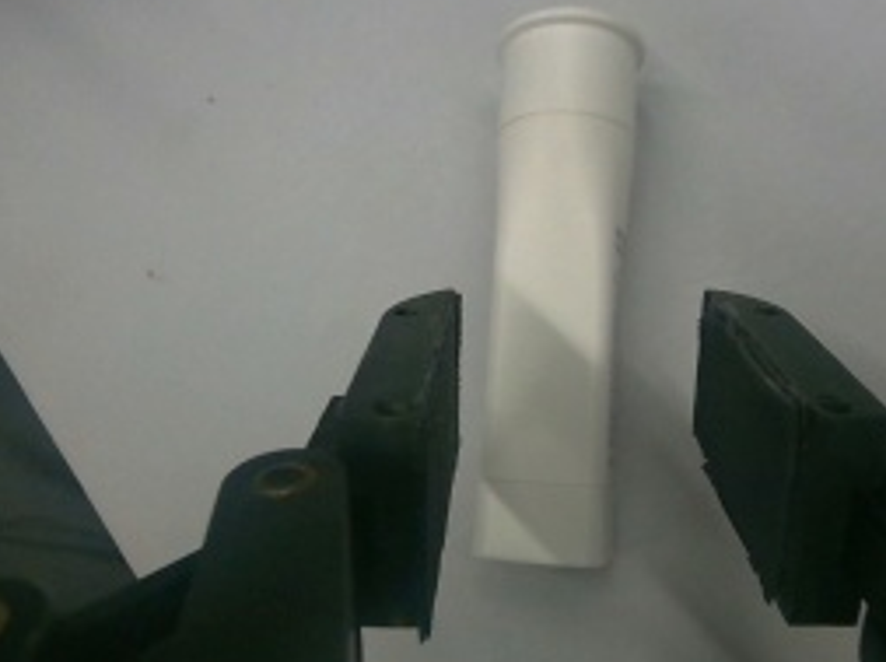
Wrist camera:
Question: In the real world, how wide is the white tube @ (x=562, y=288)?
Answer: I'd put it at 2.1cm.

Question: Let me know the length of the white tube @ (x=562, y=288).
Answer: It's about 9.4cm long.

